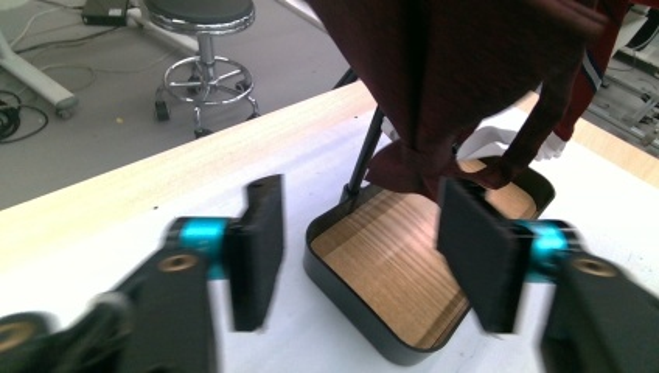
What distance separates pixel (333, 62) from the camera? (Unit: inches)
Approx. 67.2 inches.
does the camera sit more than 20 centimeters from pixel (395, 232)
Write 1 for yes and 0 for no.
1
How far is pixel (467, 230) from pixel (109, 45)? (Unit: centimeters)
Approx. 186.6 centimeters.
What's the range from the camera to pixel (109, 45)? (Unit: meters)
Approx. 1.506 meters.
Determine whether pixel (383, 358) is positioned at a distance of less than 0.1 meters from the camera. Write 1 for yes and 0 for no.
0
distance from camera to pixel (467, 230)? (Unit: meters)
Approx. 0.090 meters.
